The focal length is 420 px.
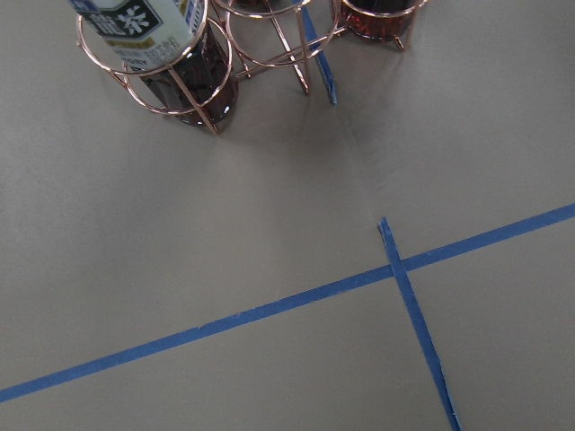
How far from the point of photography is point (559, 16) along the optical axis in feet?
1.121

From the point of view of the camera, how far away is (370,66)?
0.357 m

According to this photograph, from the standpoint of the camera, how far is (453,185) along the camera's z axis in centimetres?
33.1

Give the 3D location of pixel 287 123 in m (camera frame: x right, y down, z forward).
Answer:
(0.000, -0.081, 0.359)

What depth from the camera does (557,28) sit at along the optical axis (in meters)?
0.340

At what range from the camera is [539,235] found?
0.316 meters

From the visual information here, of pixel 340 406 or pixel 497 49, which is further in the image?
pixel 497 49

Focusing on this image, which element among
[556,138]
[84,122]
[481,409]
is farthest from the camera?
[84,122]

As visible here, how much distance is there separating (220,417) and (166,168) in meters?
0.212

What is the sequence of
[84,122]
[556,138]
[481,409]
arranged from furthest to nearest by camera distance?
[84,122], [556,138], [481,409]

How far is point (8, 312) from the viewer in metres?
0.366

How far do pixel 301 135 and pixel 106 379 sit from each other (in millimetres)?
261

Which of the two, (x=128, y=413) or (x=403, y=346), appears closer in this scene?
(x=403, y=346)

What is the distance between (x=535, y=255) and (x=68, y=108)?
1.384ft

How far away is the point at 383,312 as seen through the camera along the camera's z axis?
0.323 m

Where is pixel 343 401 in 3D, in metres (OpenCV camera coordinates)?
(0.043, 0.140, 0.316)

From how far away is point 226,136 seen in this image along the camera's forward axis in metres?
0.365

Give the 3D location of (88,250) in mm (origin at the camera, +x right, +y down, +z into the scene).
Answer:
(-174, 29, 365)

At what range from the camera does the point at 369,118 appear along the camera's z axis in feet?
1.148

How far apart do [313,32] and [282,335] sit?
26.2 centimetres

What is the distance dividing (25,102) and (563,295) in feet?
1.622

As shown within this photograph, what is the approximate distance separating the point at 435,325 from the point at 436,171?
0.395 ft

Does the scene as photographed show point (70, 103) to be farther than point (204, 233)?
Yes
